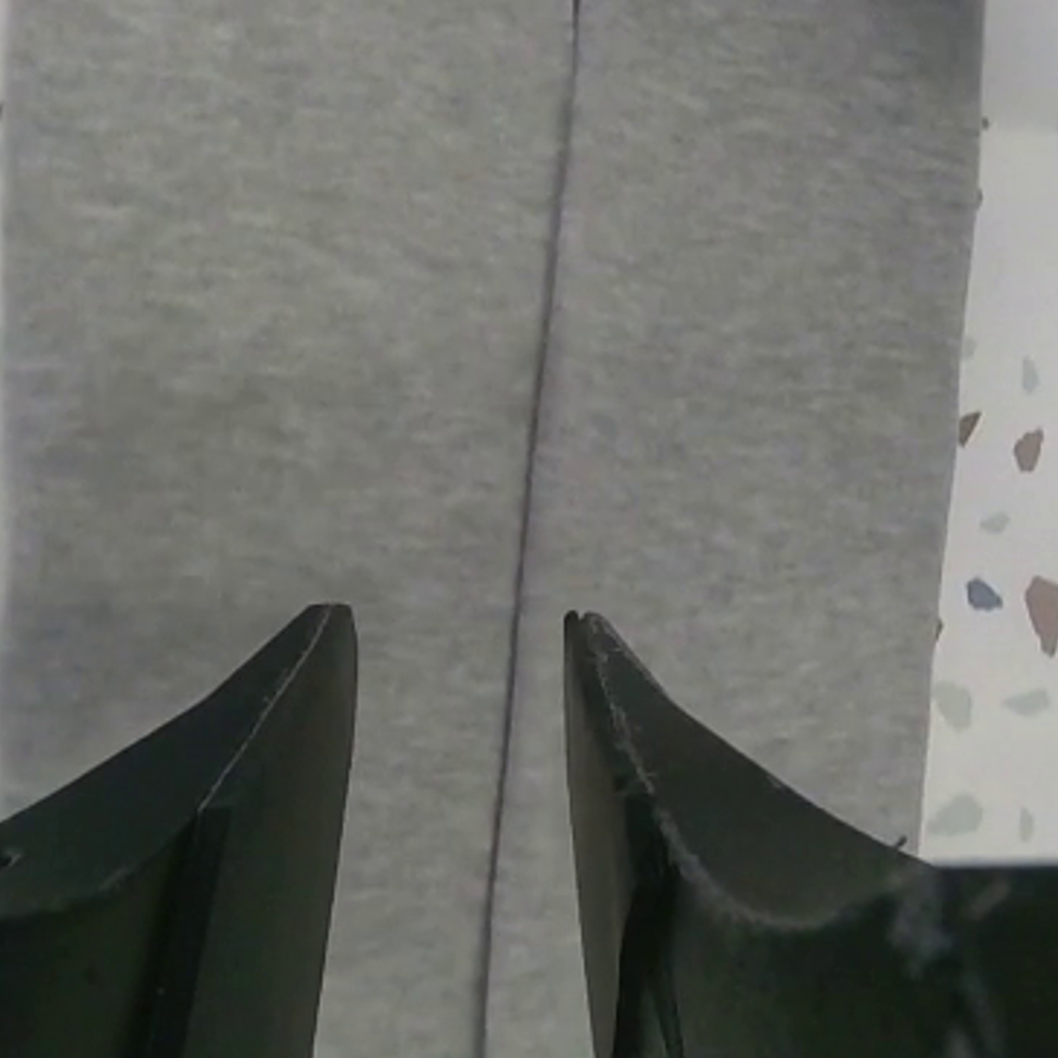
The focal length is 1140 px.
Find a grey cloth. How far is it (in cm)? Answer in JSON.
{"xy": [399, 30], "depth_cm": 21.7}
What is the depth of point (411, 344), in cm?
22.2
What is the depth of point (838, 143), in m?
0.25
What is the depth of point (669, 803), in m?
0.08
